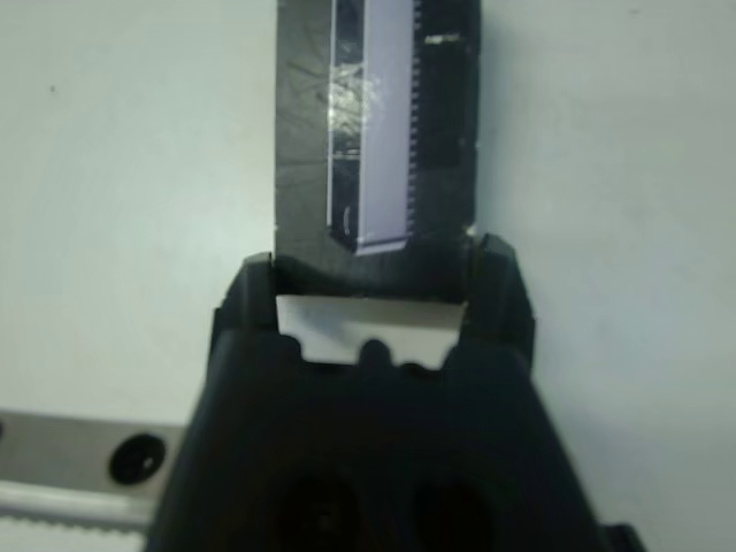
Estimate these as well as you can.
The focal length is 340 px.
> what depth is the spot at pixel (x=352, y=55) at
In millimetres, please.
Approximately 92 mm.
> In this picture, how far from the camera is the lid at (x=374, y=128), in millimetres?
About 91 mm.
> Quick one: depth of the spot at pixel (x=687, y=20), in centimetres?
I'd say 11.5 cm.
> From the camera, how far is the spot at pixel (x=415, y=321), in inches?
About 4.3 in from the camera.
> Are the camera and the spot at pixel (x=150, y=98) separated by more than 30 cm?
No
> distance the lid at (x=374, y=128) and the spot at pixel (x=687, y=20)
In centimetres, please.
The distance is about 13.0 cm.
